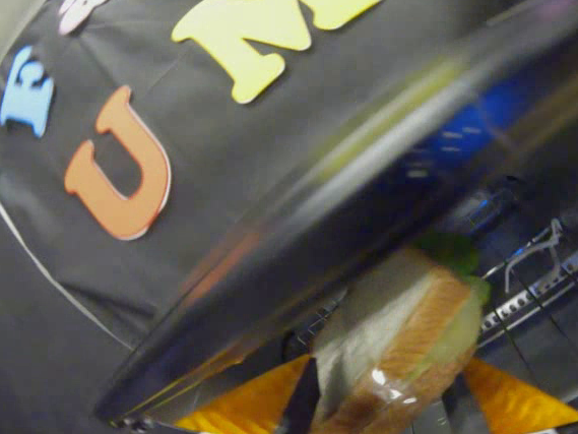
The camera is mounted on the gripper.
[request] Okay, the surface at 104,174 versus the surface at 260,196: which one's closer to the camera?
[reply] surface at 260,196
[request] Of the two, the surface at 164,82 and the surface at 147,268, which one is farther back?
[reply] surface at 147,268
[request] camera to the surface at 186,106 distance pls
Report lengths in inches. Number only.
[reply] 26.6
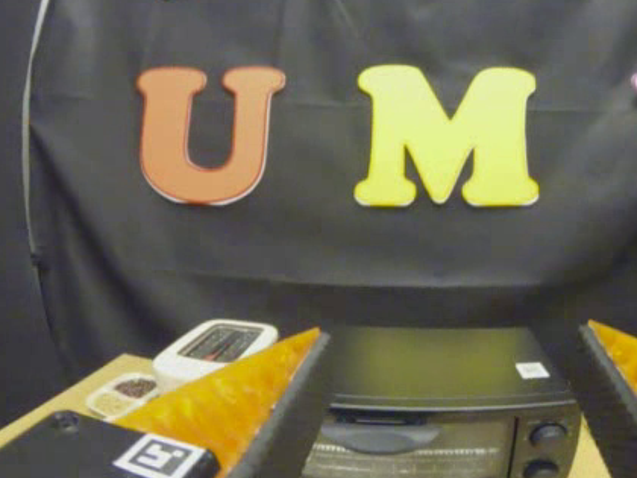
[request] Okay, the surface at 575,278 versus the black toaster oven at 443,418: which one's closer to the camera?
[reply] black toaster oven at 443,418
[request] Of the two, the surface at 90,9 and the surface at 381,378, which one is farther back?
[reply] surface at 90,9
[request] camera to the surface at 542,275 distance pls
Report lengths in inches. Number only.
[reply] 37.9
